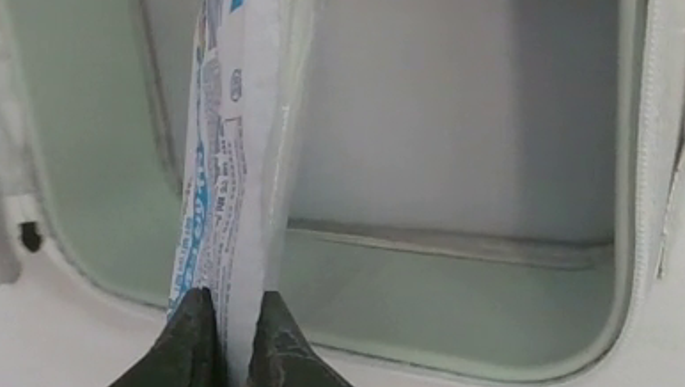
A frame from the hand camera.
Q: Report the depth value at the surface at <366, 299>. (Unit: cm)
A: About 27.1 centimeters from the camera.
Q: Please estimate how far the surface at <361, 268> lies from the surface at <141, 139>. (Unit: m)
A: That's roughly 0.118 meters.
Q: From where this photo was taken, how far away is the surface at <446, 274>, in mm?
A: Close to 282 millimeters.
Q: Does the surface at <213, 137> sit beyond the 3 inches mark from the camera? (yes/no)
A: Yes
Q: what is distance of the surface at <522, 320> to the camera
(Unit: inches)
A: It's roughly 9.7 inches from the lens.
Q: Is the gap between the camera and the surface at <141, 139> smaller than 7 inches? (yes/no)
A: No
